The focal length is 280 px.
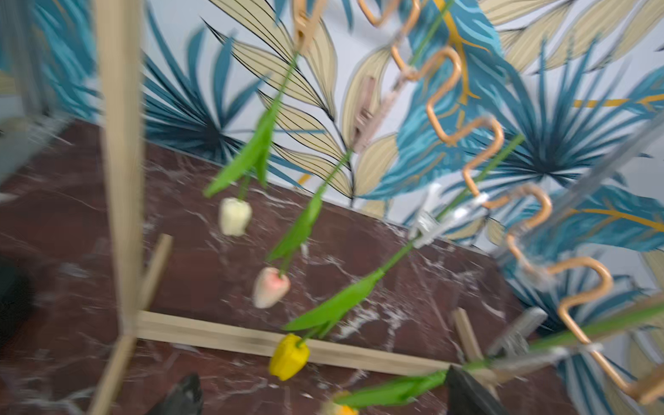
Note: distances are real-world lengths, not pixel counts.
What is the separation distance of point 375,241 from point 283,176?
0.27 meters

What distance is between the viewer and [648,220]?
649 mm

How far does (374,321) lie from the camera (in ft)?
1.73

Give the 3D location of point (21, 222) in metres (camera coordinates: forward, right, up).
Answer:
(0.369, -0.416, -0.020)

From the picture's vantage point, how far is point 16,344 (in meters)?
0.29

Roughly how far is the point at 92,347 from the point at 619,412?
968 mm

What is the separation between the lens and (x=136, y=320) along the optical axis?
0.32 m

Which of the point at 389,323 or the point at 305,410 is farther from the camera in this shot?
the point at 389,323

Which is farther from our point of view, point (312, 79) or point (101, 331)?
point (312, 79)

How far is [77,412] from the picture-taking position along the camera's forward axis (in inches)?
10.89

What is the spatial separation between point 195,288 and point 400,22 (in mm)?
537

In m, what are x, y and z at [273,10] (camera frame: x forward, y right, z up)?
(0.486, -0.098, 0.304)

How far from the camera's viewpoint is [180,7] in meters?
0.47

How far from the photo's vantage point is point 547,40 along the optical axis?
0.56 meters

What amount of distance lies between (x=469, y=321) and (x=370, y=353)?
347 millimetres

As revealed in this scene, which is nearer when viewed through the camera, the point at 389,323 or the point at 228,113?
the point at 389,323

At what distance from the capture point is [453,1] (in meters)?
0.51

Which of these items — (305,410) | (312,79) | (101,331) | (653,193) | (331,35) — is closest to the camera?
(101,331)

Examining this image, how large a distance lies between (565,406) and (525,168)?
1.689 feet

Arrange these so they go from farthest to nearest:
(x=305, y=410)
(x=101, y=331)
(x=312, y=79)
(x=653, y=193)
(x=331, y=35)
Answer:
(x=653, y=193) → (x=312, y=79) → (x=331, y=35) → (x=305, y=410) → (x=101, y=331)

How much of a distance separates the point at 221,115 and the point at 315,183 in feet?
0.84

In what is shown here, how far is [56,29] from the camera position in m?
0.47

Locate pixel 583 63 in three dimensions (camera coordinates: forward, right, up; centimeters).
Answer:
(59.3, 50.0, 26.7)
